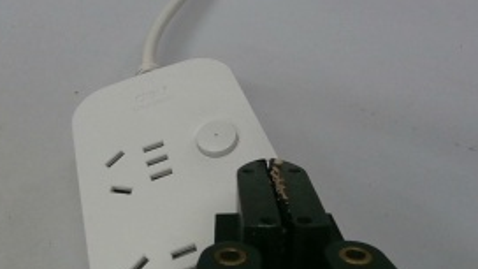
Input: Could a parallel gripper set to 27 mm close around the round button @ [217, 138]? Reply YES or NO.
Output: YES.
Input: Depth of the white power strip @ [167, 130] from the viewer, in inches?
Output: 5.5 in.
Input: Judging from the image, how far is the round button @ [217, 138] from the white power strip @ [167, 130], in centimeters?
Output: 2.0 cm.
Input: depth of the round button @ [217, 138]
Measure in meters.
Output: 0.132 m.
